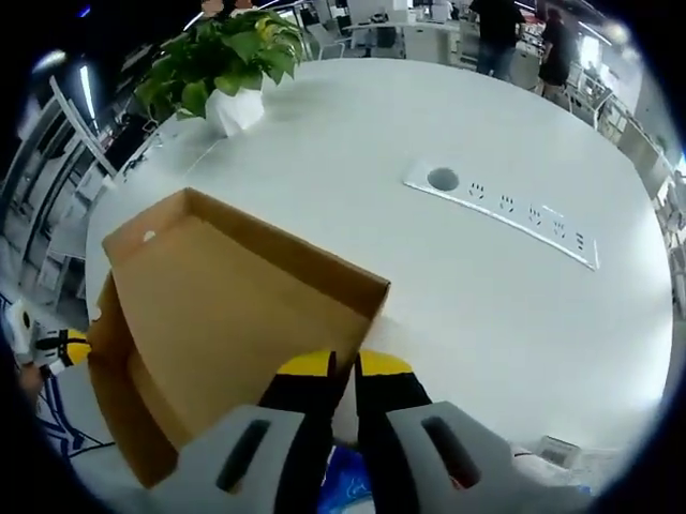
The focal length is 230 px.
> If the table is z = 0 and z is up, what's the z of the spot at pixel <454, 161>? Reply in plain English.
Its height is 0.0 centimeters.
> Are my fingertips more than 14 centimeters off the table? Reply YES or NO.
NO
